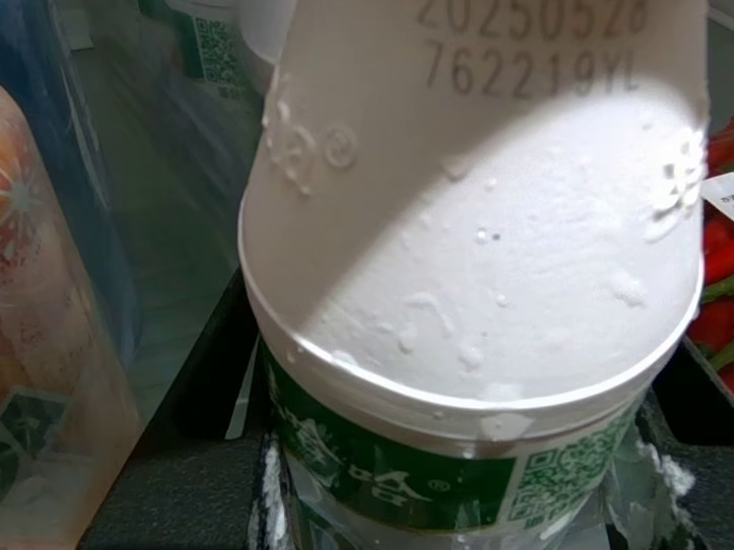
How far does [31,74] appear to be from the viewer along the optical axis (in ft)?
0.42

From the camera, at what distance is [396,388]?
0.07m

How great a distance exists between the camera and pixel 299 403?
0.272 feet

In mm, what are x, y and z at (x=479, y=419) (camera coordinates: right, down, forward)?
(12, 15, 70)

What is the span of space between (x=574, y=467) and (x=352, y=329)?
0.03 meters

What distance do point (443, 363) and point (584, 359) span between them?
0.01 meters

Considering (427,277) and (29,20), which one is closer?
(427,277)

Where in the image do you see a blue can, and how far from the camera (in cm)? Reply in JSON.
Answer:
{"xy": [29, 50], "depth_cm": 12.8}

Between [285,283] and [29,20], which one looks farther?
[29,20]

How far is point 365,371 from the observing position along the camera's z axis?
0.07 meters

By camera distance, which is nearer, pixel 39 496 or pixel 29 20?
pixel 39 496

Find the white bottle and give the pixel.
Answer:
[475, 232]

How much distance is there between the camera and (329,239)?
7.0cm

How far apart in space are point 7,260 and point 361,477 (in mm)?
49

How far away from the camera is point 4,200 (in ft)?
0.25

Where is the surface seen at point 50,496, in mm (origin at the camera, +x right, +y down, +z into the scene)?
(-43, 30, 91)

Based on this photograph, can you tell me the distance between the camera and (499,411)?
0.07 metres

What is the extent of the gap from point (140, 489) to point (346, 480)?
0.082 ft

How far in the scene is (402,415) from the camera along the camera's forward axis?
0.07m
